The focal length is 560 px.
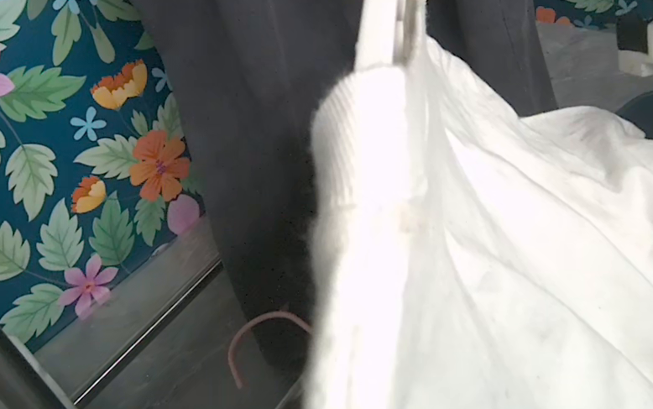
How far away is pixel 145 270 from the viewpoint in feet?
2.114

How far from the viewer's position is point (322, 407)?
79mm

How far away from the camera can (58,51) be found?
518 millimetres

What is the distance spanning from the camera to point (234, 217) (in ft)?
1.597

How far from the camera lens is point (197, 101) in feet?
1.491

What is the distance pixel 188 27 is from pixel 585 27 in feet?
2.164

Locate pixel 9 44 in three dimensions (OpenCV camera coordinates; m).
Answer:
(-0.280, -0.134, 0.488)

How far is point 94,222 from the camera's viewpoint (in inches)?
23.71

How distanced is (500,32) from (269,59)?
18.8cm

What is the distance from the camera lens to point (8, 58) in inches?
19.38

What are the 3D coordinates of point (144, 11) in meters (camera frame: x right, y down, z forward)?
(-0.145, -0.145, 0.433)

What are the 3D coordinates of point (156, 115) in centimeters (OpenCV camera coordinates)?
(-18.6, -9.4, 61.1)

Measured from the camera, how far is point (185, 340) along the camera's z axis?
55.4 centimetres

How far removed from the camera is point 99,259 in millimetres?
621

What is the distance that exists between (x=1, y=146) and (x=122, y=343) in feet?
0.679

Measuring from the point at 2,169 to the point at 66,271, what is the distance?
0.406 ft
